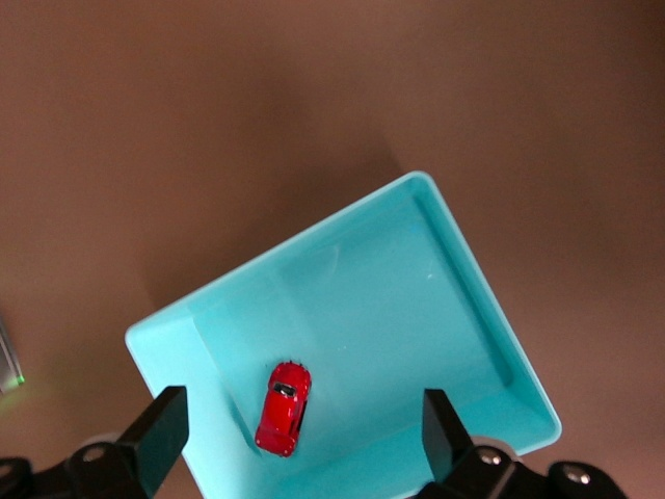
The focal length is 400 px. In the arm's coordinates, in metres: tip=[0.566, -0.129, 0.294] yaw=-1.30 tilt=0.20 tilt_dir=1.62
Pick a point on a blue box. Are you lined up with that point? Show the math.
Blue box: at (377, 298)
Spot straight below the gripper: (372, 287)
Error right in the image ≈ 0.005 m
Error up in the image ≈ -0.013 m
Image right, in the arm's axes = (cos(yaw), sin(yaw)) = (cos(-1.30), sin(-1.30)) = (0.267, -0.964)
Image up, in the arm's axes = (-sin(yaw), cos(yaw)) = (0.964, 0.267)
Move = error right × image right + error up × image up = 0.005 × (0.267, -0.964) + (-0.013) × (0.964, 0.267) = (-0.011, -0.008) m
New position = tip + move = (0.566, -0.129) + (-0.011, -0.008) = (0.555, -0.137) m
Length of the move = √((-0.011)² + (-0.008)²) = 0.014 m
Lined up (within 0.02 m)? 0.014 < 0.02, so yes
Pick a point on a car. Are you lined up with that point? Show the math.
Car: at (277, 431)
Spot straight below the gripper: (372, 287)
Error right in the image ≈ -0.099 m
Error up in the image ≈ -0.152 m
Image right, in the arm's axes = (cos(yaw), sin(yaw)) = (cos(-1.30), sin(-1.30)) = (0.267, -0.964)
Image up, in the arm's axes = (-sin(yaw), cos(yaw)) = (0.964, 0.267)
Move = error right × image right + error up × image up = -0.099 × (0.267, -0.964) + (-0.152) × (0.964, 0.267) = (-0.173, 0.055) m
New position = tip + move = (0.566, -0.129) + (-0.173, 0.055) = (0.393, -0.074) m
Length of the move = √((-0.173)² + 0.055²) = 0.182 m
Lined up (within 0.02 m)? 0.182 ≥ 0.02, so no
